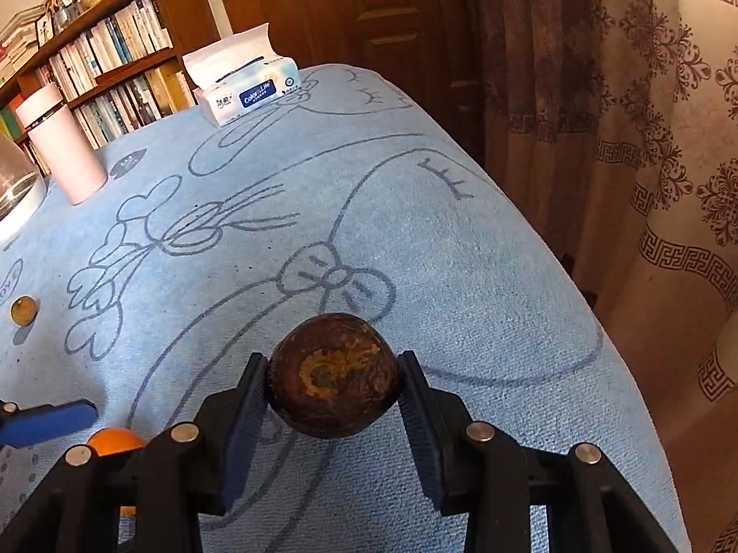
With a single light equally far from each, which of the tissue box at pixel 240,74 or the dark brown fruit at pixel 334,370 would shade a bigger patch of the surface behind it?
[1] the dark brown fruit
[2] the tissue box
-> [2] the tissue box
To check whether a tray fits between them, you run a ruler from the dark brown fruit at pixel 334,370 toward the orange citrus fruit at pixel 106,441. Which way in the picture does it point, left or right?
[1] left
[2] right
-> [1] left
Would you advise leaving a smaller empty area for the tissue box at pixel 240,74 than for the dark brown fruit at pixel 334,370 on a desk?
[1] no
[2] yes
-> [1] no
Which half of the photo could be discarded by mistake without losing the orange citrus fruit at pixel 106,441, right or left?
[1] right
[2] left
-> [1] right
After a quarter turn to the right, which edge would the tissue box at pixel 240,74 be closer to, the top or bottom?
[1] bottom
[2] top
-> [2] top
